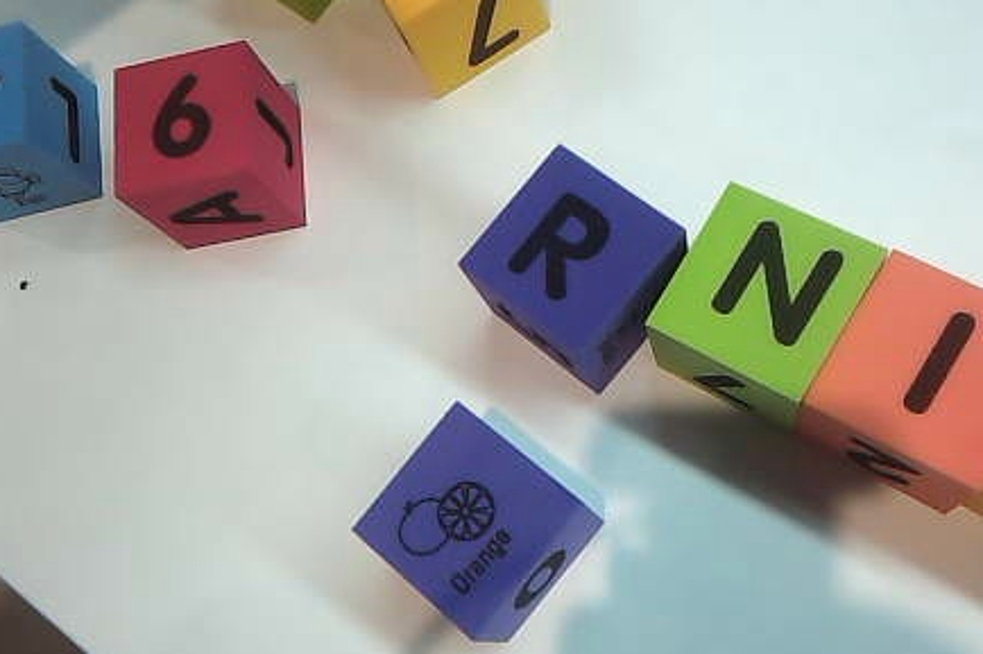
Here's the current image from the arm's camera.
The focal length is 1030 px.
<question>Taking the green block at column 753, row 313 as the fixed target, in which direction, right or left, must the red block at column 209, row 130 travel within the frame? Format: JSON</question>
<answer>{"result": "right"}</answer>
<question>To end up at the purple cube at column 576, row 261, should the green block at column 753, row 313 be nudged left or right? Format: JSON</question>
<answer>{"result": "left"}</answer>
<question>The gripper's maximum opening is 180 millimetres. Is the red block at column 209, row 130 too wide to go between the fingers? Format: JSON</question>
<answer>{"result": false}</answer>
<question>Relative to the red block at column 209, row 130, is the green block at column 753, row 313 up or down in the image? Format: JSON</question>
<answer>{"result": "down"}</answer>
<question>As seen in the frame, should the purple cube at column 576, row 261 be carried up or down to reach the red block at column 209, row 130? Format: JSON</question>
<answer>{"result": "up"}</answer>
